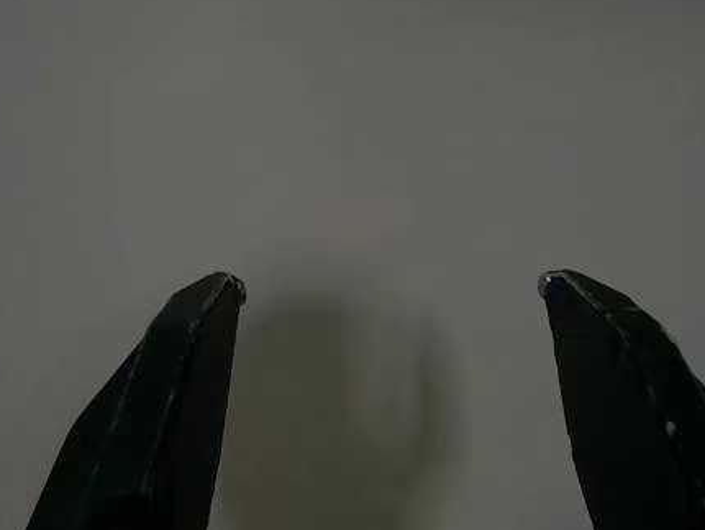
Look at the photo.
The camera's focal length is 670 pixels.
**How far off is the spot at pixel 669,394 from whoever took this picture? A rough figure will do. Say it as you would aloud.**
eight centimetres

**Estimate the distance that separates the spot at pixel 669,394 and the spot at pixel 164,488. A rough figure will do. Say it as you would aloud.**
six centimetres

**What's the 3D distance the spot at pixel 700,470 to the spot at pixel 194,401? A rough figure will do. Say it as you would aloud.**
six centimetres

**What's the depth of the spot at pixel 164,488 in this frame? A rough figure will do. Say it as you would aloud.**
seven centimetres

**Report the depth value at the spot at pixel 66,499. A rough figure will do. Say it as you would aloud.**
seven centimetres

**Looking at this photo, what's the depth of the spot at pixel 194,401? A rough figure will do. Say it as you would aloud.**
eight centimetres

**Looking at this photo, what's the depth of the spot at pixel 700,470? A rough figure will do. Say it as you would aloud.**
seven centimetres

